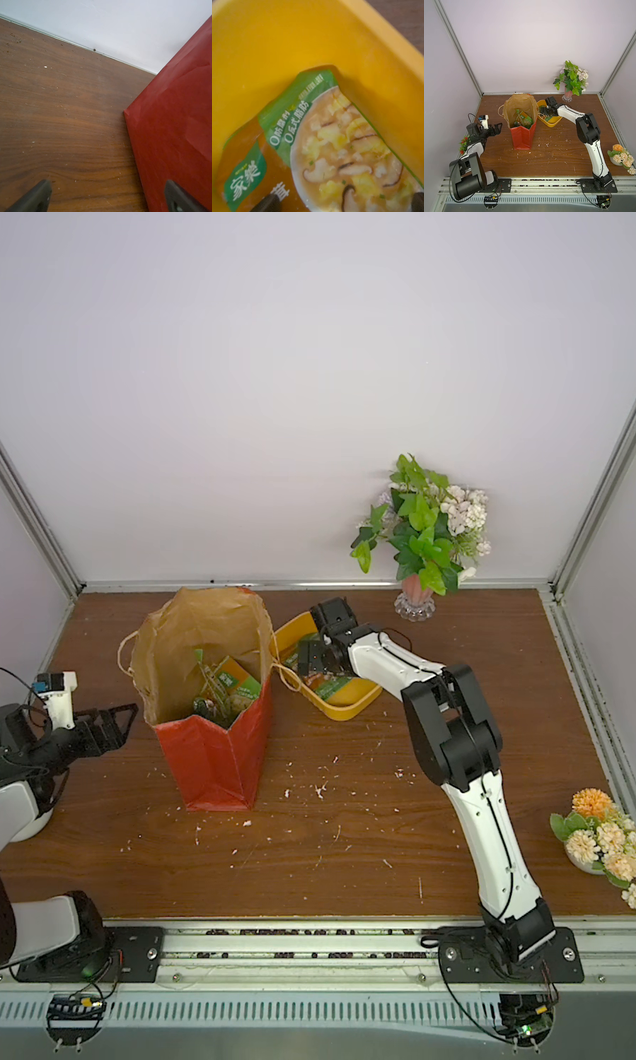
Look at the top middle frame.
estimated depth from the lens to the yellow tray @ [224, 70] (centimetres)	8.2
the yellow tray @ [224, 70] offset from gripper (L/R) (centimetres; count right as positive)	-6.9
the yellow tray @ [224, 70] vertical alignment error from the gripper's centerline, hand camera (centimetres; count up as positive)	+7.5
